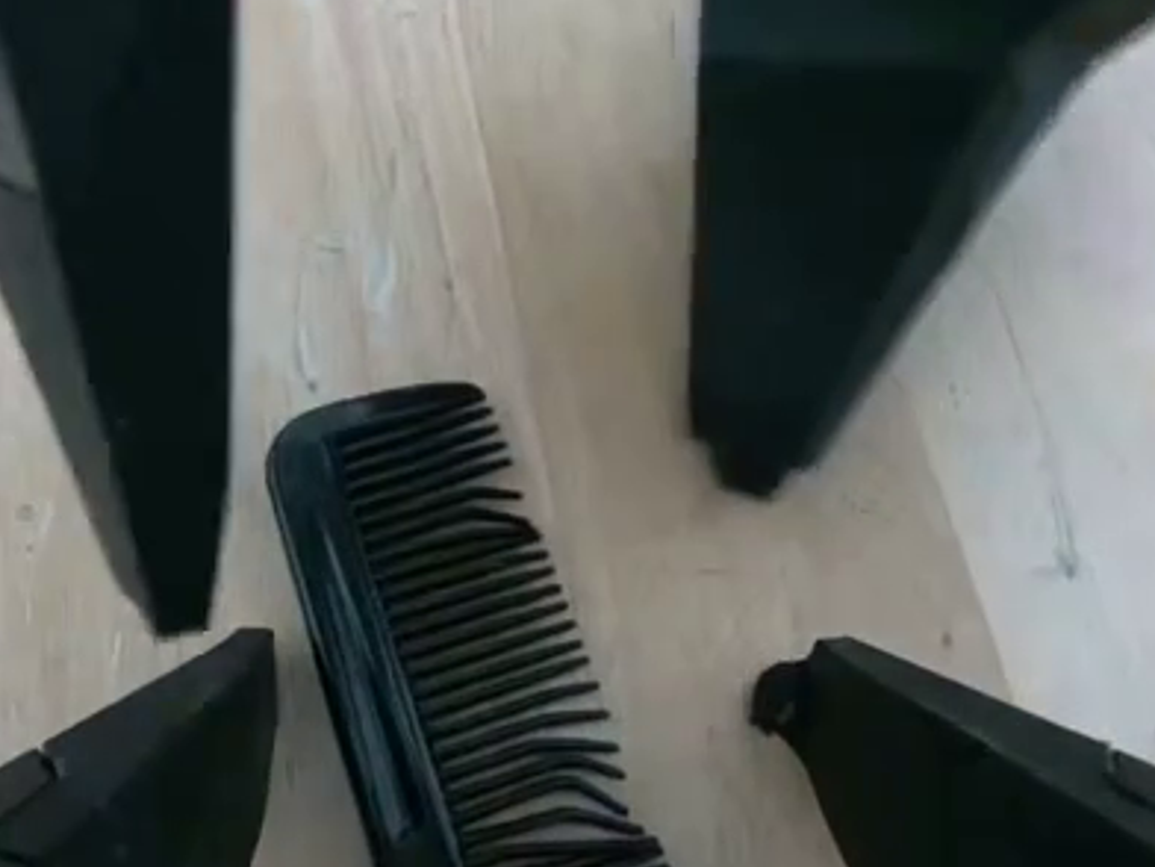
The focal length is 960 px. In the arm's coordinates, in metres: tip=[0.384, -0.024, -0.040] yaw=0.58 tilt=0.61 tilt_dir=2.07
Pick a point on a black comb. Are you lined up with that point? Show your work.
Black comb: at (469, 706)
Where the gripper would land, going straight down: (535, 668)
Offset right in the image ≈ -0.008 m
Offset up in the image ≈ -0.004 m
Image right, in the arm's axes = (cos(yaw), sin(yaw)) = (cos(0.58), sin(0.58)) = (0.836, 0.548)
Image up, in the arm's axes = (-sin(yaw), cos(yaw)) = (-0.548, 0.836)
Move = offset right * image right + offset up * image up = -0.008 * (0.836, 0.548) + (-0.004) * (-0.548, 0.836) = (-0.004, -0.008) m
Goal = tip + move = (0.384, -0.024) + (-0.004, -0.008) = (0.380, -0.032) m
Distance to move = sqrt((-0.004)^2 + (-0.008)^2) = 0.009 m
Lined up (within 0.02 m)? 0.009 < 0.02, so yes
